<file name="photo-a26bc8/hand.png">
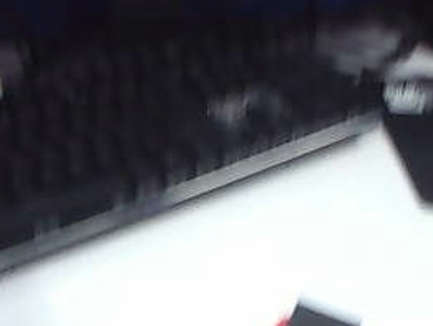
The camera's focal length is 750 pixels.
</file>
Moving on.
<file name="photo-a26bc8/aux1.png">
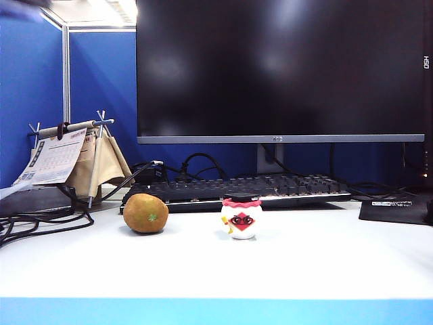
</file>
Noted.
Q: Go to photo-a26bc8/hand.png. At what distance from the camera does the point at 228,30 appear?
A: approximately 64.6 centimeters
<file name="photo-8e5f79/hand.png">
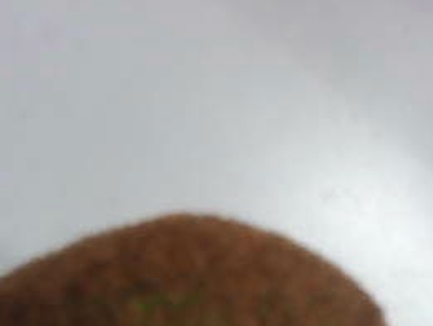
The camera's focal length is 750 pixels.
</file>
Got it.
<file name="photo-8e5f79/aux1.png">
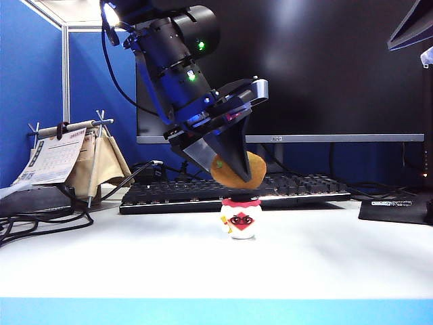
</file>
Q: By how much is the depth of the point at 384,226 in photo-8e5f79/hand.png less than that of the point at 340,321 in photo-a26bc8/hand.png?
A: 19.8 centimeters
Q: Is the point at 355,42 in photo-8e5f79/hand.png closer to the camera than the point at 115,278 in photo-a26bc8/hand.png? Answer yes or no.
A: yes
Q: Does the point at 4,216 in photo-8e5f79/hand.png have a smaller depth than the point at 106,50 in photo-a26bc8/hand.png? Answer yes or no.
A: yes
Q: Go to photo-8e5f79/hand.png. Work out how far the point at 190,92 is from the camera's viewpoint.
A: approximately 18.4 centimeters
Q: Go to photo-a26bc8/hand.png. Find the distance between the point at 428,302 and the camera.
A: approximately 48.3 centimeters
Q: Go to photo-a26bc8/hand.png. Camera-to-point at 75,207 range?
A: approximately 46.3 centimeters
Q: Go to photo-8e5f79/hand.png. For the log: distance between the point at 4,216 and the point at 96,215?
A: approximately 2.1 centimeters
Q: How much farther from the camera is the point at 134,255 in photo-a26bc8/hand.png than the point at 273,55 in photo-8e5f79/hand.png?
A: 29.6 centimeters
